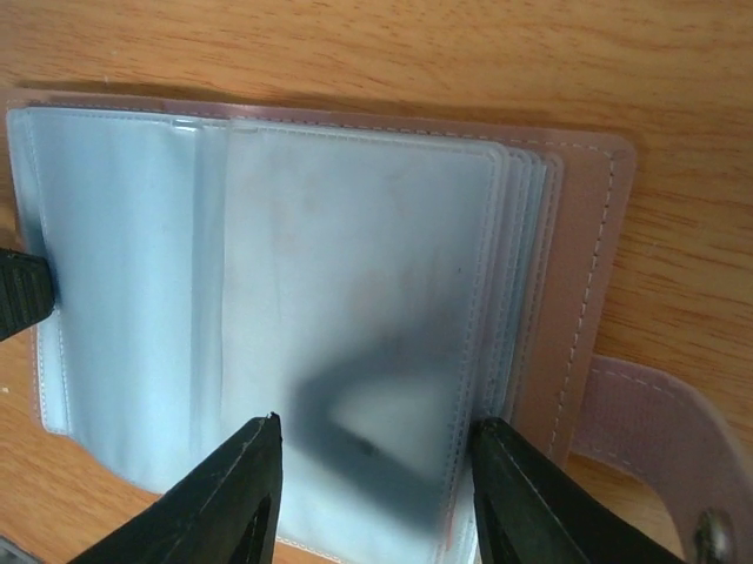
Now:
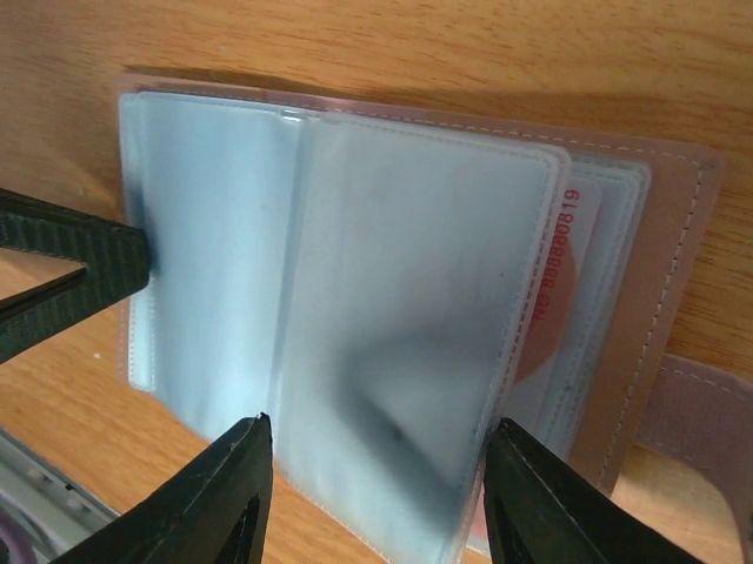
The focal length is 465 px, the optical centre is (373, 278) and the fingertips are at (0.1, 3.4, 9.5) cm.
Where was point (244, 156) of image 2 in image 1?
[139, 173]
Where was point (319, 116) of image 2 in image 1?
[217, 125]
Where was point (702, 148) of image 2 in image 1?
[612, 138]
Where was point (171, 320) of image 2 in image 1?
[81, 354]
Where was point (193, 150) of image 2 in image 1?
[86, 168]
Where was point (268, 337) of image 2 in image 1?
[184, 367]
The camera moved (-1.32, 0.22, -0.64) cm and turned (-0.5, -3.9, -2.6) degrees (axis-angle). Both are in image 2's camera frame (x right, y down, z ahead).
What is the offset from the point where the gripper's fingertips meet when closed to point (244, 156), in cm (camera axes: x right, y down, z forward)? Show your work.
Same point in image 1: (139, 173)
Lens distortion: small
Without the rotation = (139, 173) rotated by (0.5, 3.9, 2.6) degrees = (182, 163)
Shift in x = 182 − 244 = -62 px
Pixels from centre = 182 − 373 = -191 px
Depth = (focal length × move right − pixels from centre × move ahead) ÷ shift = (465 × (-1.32) − (-191) × (-0.64)) ÷ (-62) = (-613.8 − 122.24) ÷ (-62) = -736.04 ÷ (-62) = 11.9 cm
Right of the camera = (x − centre x) × depth ÷ focal length = (244 − 373) × 11.9 ÷ 465 = -3.3 cm
Down from the camera = (y − centre y) × depth ÷ focal length = (156 − 278) × 11.9 ÷ 465 = -3.1 cm
Offset = (right, down, depth) − fingertips = (-3.3, -3.1, 11.9) − (0.1, 3.4, 9.5) = (-3.4, -6.5, 2.4) cm
Between the fingers? no
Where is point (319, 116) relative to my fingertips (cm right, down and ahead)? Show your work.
Same point in image 1: (217, 125)
Lens distortion: small
Without the rotation = (217, 125) rotated by (0.5, 3.9, 2.6) degrees = (258, 117)
Shift in x = 258 − 319 = -61 px
Pixels from centre = 258 − 373 = -115 px
Depth = (focal length × move right − pixels from centre × move ahead) ÷ shift = (465 × (-1.32) − (-115) × (-0.64)) ÷ (-61) = (-613.8 − 73.6) ÷ (-61) = -687.4 ÷ (-61) = 11.3 cm
Right of the camera = (x − centre x) × depth ÷ focal length = (319 − 373) × 11.3 ÷ 465 = -1.3 cm
Down from the camera = (y − centre y) × depth ÷ focal length = (116 − 278) × 11.3 ÷ 465 = -3.9 cm
Offset = (right, down, depth) − fingertips = (-1.3, -3.9, 11.3) − (0.1, 3.4, 9.5) = (-1.4, -7.3, 1.8) cm
Between the fingers? no
